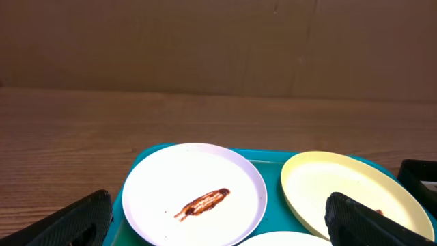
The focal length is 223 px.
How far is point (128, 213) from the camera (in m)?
0.250
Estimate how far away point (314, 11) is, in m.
0.532
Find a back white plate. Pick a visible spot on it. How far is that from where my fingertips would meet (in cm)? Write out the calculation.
Where the fingertips would meet: at (217, 202), depth ≈ 9.5 cm
Back white plate: at (193, 195), depth ≈ 30.0 cm
Forward = object depth − fingertip depth = 30.0 − 9.5 = 20.5 cm
Right of the fingertips ≈ -3.4 cm
Down from the fingertips ≈ 6.4 cm
Straight-line distance = √(forward² + right² + down²) = √(20.5² + (-3.4)² + 6.4²) = 21.7 cm
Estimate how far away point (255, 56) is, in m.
0.577
